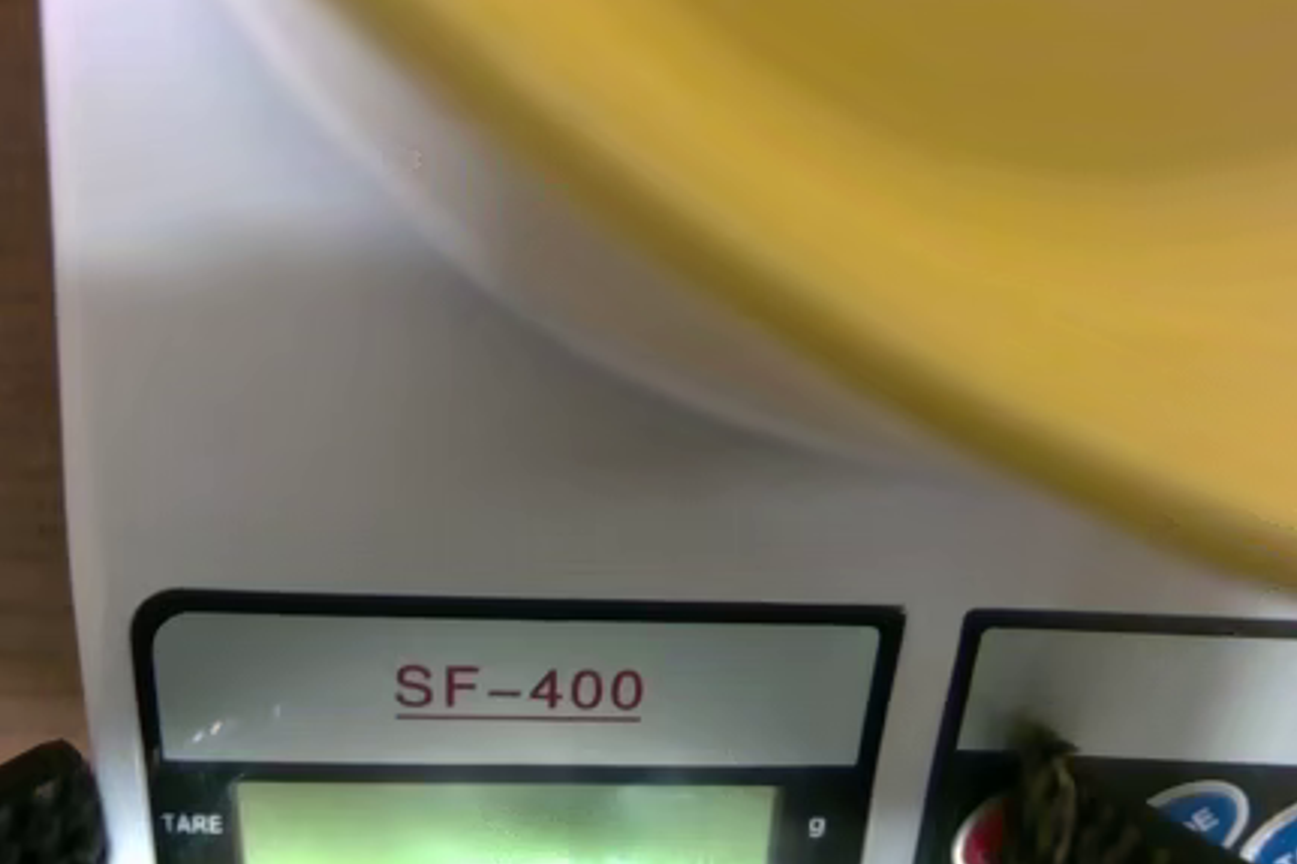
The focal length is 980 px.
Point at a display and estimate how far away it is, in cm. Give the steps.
Position in the image: (624, 859)
Edges: (241, 853), (765, 857)
Span in the image = √((765 − 241)² + (857 − 853)²) = 524 px
Actual span ≈ 5.0 cm
Distance from the camera = focal length × actual span / span in the image = 980 × 5.0 / 524 = 9.4 cm
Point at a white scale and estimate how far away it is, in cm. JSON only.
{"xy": [531, 636], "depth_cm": 8.6}
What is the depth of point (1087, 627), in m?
0.09
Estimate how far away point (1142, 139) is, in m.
0.08
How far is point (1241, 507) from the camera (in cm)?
8.5
